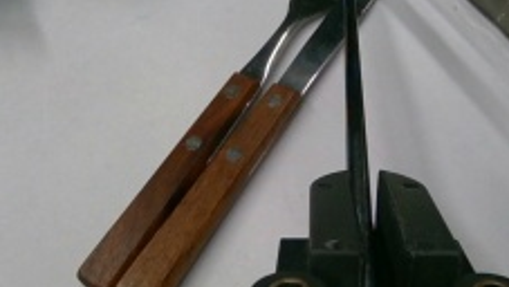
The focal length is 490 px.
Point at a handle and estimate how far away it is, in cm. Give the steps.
Location: (153, 276)
Edges: (195, 184), (228, 208)
Span in the image = √((228 − 195)² + (208 − 184)²) = 41 px
True span ≈ 1.4 cm
Distance = focal length × true span / span in the image = 490 × 1.4 / 41 = 16.7 cm
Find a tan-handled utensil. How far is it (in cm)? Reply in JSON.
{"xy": [146, 211], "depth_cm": 16.9}
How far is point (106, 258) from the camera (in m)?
0.16
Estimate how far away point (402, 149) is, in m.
0.18
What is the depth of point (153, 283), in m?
0.15
